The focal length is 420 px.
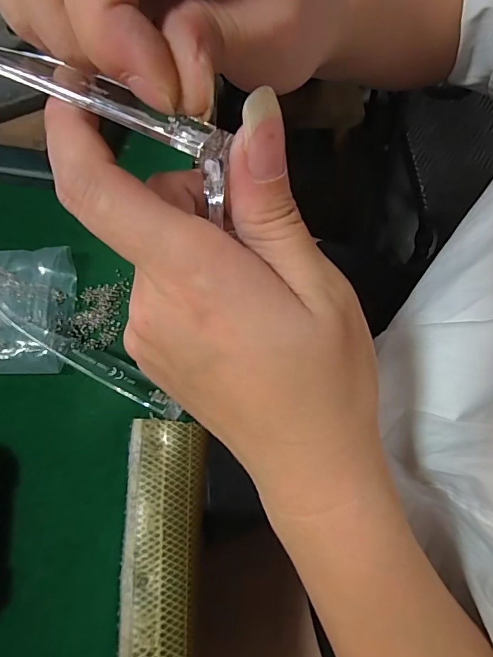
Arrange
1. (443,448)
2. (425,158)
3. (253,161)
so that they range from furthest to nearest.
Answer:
(425,158) > (443,448) > (253,161)

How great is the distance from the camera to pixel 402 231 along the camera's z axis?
1.154 meters

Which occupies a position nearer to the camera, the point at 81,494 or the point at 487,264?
the point at 487,264

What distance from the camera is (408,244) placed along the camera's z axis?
1.146 m

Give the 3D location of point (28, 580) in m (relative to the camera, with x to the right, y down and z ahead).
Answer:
(-0.107, 0.123, 0.205)

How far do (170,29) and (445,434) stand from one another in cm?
17.7

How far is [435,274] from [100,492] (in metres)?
0.209

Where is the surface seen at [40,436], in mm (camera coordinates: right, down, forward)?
(-113, 59, 230)

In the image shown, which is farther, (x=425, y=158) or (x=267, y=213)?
(x=425, y=158)

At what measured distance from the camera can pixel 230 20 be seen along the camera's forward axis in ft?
0.379

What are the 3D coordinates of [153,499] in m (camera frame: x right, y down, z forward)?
(-0.048, 0.088, 0.216)

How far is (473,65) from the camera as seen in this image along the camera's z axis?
286 millimetres

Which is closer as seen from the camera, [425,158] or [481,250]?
[481,250]

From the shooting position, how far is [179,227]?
108 millimetres

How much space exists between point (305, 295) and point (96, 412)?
6.46 inches

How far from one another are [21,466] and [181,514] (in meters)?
0.091

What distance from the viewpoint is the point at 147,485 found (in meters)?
0.218

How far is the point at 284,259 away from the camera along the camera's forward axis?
11.8 centimetres

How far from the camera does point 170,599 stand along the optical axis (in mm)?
205

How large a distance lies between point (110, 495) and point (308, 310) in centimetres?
16.6

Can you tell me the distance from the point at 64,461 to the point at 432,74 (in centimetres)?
34.4

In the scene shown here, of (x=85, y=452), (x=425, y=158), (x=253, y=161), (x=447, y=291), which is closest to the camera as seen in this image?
(x=253, y=161)

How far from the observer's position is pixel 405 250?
1.145m
